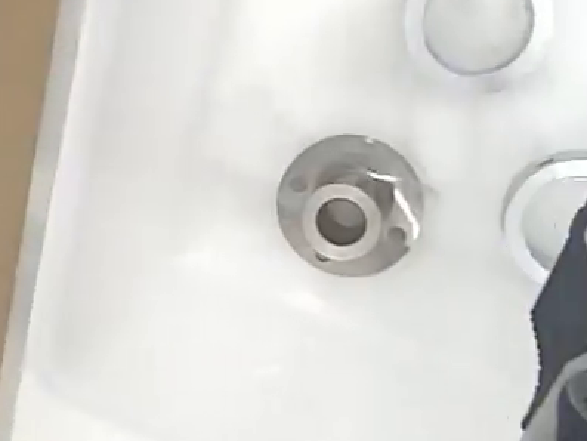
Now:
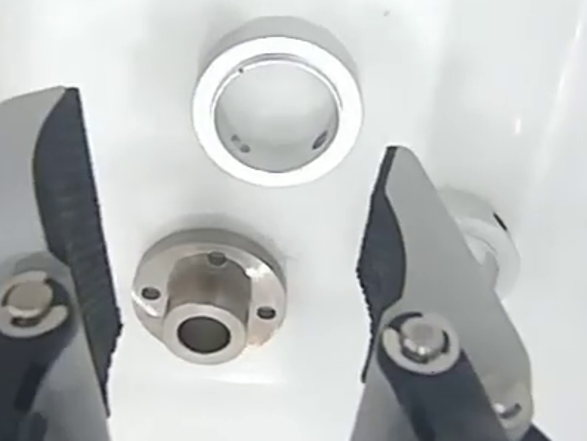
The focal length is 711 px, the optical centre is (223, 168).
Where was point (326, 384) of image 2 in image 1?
[422, 345]
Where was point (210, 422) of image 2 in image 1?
[294, 360]
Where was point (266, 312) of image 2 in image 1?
[400, 234]
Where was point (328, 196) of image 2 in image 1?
[489, 132]
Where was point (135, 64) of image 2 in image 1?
out of view
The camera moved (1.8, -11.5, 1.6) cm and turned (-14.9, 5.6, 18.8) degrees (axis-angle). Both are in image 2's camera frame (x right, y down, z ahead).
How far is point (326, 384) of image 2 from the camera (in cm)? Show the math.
In image 1: (422, 345)
Lens distortion: small
Without the rotation = (422, 345) rotated by (14.9, -5.6, -18.8) degrees = (361, 99)
Disparity in y = 99 - 384 = -285 px
Pixels from centre = 99 - 168 = -69 px
Depth = (focal length * move down - pixels from centre * move ahead) / disparity = (711 * (-11.5) - (-69) * 1.6) / (-285) = (-8176.5 - (-110.4)) / (-285) = -8066.1 / (-285) = 28.3 cm
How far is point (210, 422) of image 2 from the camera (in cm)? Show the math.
In image 1: (294, 360)
Lens distortion: small
Without the rotation = (294, 360) rotated by (14.9, -5.6, -18.8) degrees = (250, 153)
Disparity in y = 153 - 422 = -269 px
Pixels from centre = 153 - 168 = -15 px
Depth = (focal length * move down - pixels from centre * move ahead) / disparity = (711 * (-11.5) - (-15) * 1.6) / (-269) = (-8176.5 - (-24)) / (-269) = -8152.5 / (-269) = 30.3 cm
